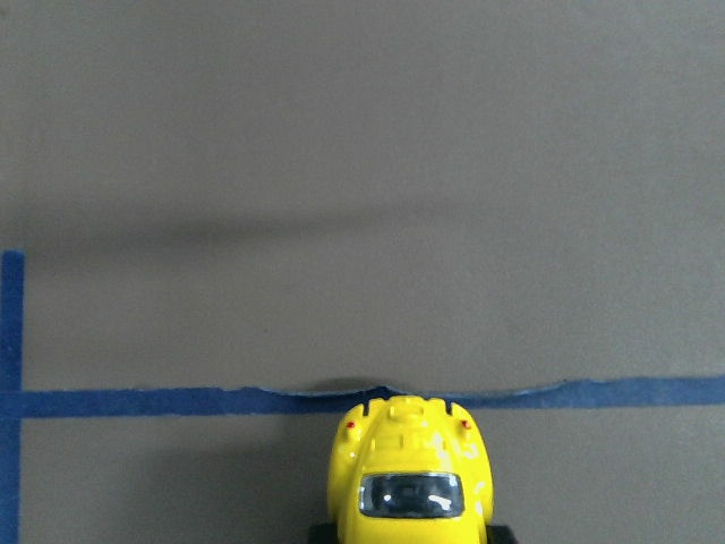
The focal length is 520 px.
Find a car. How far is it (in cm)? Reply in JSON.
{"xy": [409, 478], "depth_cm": 13.2}
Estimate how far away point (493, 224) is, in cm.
19.0
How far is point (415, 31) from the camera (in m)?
0.200
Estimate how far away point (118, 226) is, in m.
0.202
